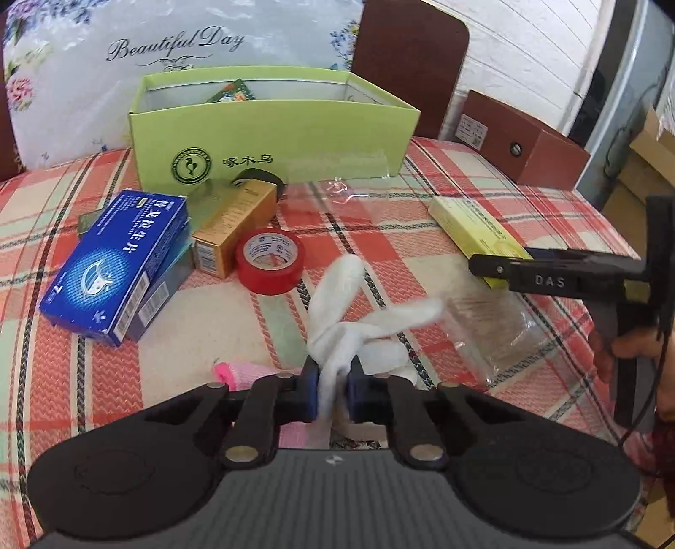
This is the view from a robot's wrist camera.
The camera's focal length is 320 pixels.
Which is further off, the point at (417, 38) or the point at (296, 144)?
point at (417, 38)
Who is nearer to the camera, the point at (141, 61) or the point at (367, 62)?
point at (141, 61)
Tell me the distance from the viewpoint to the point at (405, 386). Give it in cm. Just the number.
9.7
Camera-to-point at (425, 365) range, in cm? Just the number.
19.0
